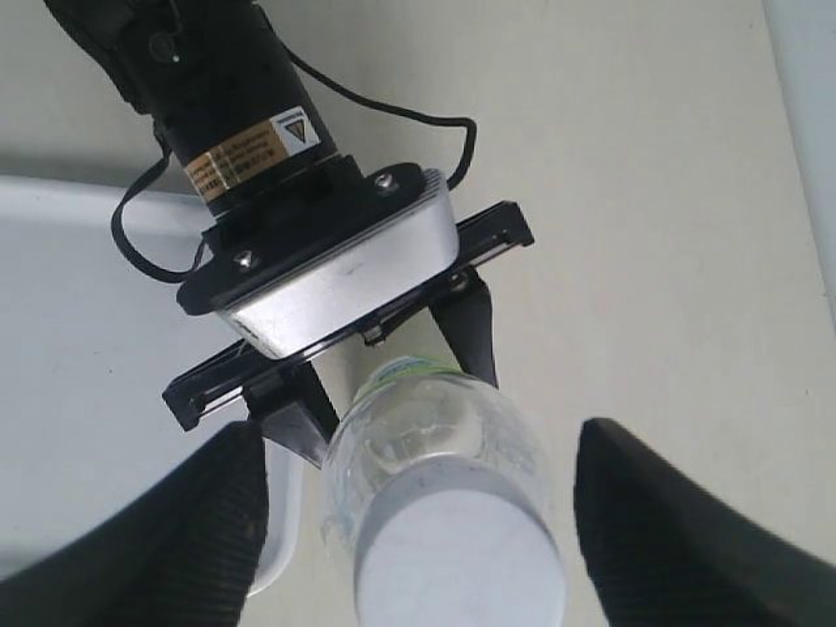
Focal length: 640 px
**Measure the gap from the fingertips to the bottle cap located at x=457, y=563.**
Distance is 17 mm.

